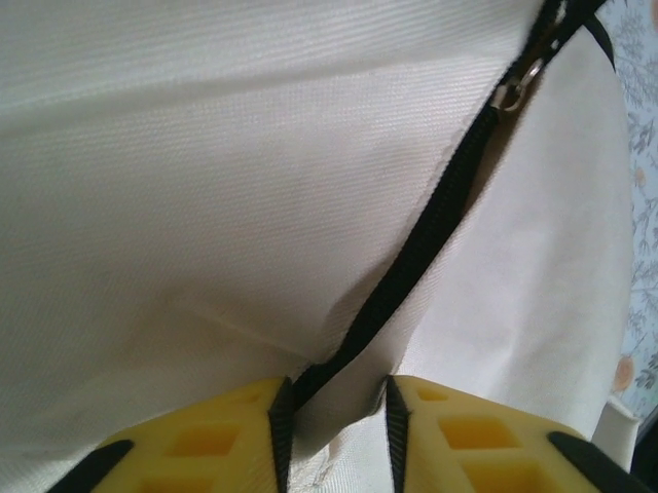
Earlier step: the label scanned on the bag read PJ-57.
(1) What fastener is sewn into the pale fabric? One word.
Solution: Zipper
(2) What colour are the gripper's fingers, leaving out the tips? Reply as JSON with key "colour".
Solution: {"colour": "yellow"}
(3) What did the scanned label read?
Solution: PJ-57
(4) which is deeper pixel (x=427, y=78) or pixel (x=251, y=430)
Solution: Probably pixel (x=427, y=78).
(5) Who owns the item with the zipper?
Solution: The photo can't show who owns it.
